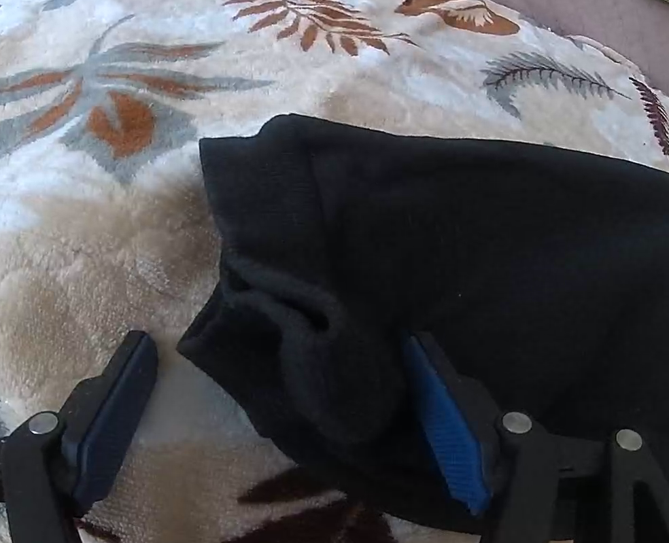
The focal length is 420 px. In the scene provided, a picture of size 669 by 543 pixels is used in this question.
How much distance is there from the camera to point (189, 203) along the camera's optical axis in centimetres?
12.9

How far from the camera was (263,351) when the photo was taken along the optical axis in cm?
10.6

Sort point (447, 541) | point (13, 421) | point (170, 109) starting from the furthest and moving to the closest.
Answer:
point (170, 109) > point (447, 541) > point (13, 421)

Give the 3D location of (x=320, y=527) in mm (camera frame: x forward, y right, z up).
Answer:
(96, -1, -68)

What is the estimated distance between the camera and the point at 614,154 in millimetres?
266

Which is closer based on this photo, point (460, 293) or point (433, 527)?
point (433, 527)

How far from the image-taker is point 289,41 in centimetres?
22.6

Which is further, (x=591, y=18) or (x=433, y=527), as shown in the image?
(x=591, y=18)

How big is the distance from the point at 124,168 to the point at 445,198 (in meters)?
0.11

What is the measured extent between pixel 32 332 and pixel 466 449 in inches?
4.30

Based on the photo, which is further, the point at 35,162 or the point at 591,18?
the point at 591,18

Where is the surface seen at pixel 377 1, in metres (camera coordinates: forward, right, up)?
(0.302, 0.044, 0.228)

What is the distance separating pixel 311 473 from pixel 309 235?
0.07m

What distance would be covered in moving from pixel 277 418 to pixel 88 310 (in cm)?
5.8

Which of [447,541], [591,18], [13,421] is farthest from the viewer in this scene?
[591,18]

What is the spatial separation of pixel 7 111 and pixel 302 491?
207 mm

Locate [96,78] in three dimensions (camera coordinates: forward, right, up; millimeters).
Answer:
(165, -116, 94)

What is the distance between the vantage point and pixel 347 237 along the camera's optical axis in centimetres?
12.3

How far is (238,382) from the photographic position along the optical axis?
10.5 centimetres

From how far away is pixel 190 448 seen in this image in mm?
95

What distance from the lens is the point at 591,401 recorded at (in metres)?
0.12

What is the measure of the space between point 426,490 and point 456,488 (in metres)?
0.03

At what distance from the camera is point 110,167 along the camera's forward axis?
0.12 meters
